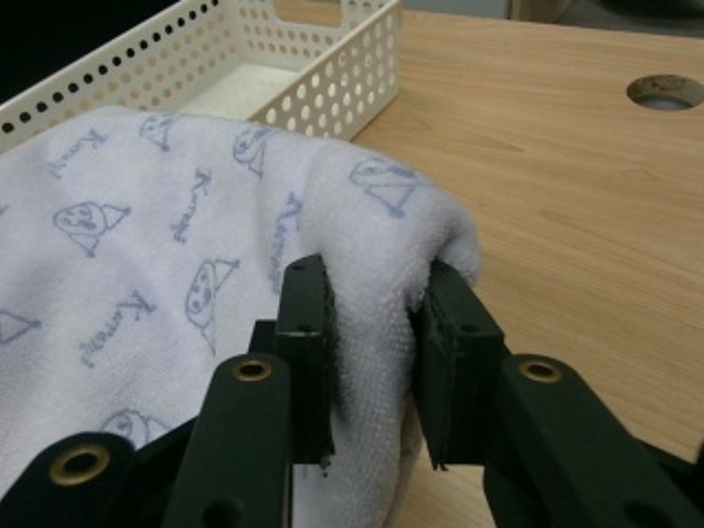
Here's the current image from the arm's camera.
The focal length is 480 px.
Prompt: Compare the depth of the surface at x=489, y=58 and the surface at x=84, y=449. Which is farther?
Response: Farther: the surface at x=489, y=58

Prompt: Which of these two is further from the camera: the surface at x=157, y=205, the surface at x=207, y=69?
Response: The surface at x=207, y=69 is deeper.

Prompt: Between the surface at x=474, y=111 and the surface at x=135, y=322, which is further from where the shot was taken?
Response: It would be the surface at x=474, y=111.

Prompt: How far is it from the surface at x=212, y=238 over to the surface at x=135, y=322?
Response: I get 3.3 centimetres.

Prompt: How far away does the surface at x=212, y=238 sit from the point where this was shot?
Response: Depth: 14.3 centimetres.

